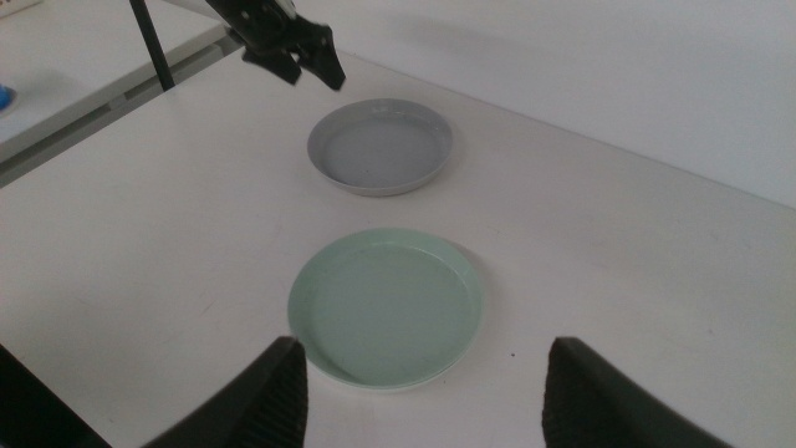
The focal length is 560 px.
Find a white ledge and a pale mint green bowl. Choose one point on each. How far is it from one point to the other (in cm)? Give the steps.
White ledge: pixel (75, 106), depth ≈ 82.7 cm
Pale mint green bowl: pixel (387, 305), depth ≈ 54.3 cm
Gap across the image ≈ 52.3 cm
Depth gap = 82.7 − 54.3 = 28.4 cm
Distance = √(gap across the image² + depth gap²) = √(52.3² + 28.4²) = 59.5 cm
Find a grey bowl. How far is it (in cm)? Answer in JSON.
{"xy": [378, 147], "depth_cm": 72.1}
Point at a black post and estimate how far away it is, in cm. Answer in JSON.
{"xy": [153, 45], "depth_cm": 84.0}
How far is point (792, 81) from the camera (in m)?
0.549
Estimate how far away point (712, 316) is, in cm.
51.8
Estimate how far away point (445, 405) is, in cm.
47.4
